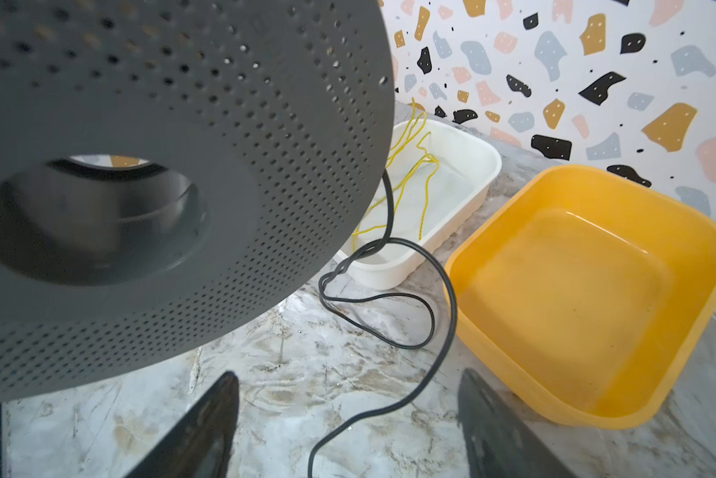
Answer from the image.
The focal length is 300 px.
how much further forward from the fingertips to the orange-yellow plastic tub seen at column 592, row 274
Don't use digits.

twenty centimetres

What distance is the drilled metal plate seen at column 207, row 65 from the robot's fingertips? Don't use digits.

nine centimetres

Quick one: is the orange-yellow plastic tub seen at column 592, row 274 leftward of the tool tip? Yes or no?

no

